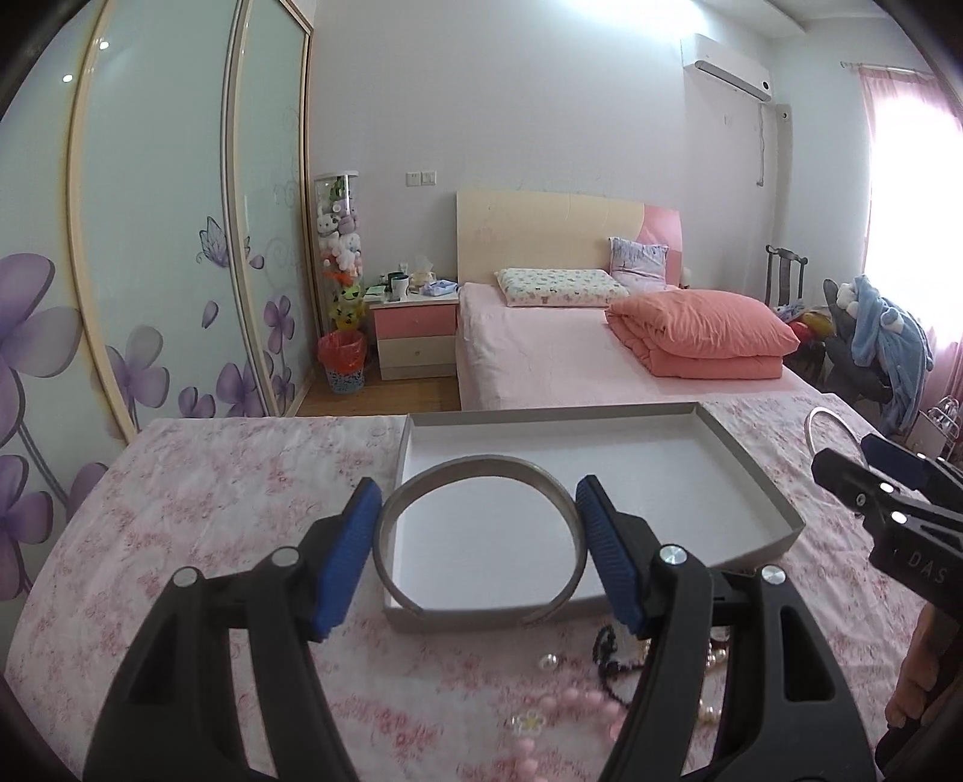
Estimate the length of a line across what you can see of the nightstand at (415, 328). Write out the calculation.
Actual size: about 46.2 cm
Opposite edges: (413, 293), (418, 377)
Size in the image = sqrt((418 - 413)^2 + (377 - 293)^2) = 84 px
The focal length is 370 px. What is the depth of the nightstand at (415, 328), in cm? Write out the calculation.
Depth = focal length * actual size / size in the image = 370 * 46.2 / 84 = 203.5 cm
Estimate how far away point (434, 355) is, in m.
2.00
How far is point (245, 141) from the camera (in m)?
1.02
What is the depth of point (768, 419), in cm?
40.2
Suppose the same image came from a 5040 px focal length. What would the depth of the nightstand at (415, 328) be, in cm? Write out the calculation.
Depth = focal length * actual size / size in the image = 5040 * 46.2 / 84 = 2772.0 cm
